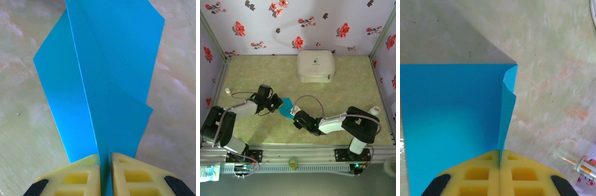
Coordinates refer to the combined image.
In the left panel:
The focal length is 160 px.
Input: Which horizontal and vertical shift centers the end effector on the creased paper @ (110, 73), in millimetres? Roughly is fine.
Output: right: 4 / up: 36
Input: What distance is the creased paper @ (110, 73) from the camera at, in millimetres? Roughly is fine. Just the number.
Output: 131
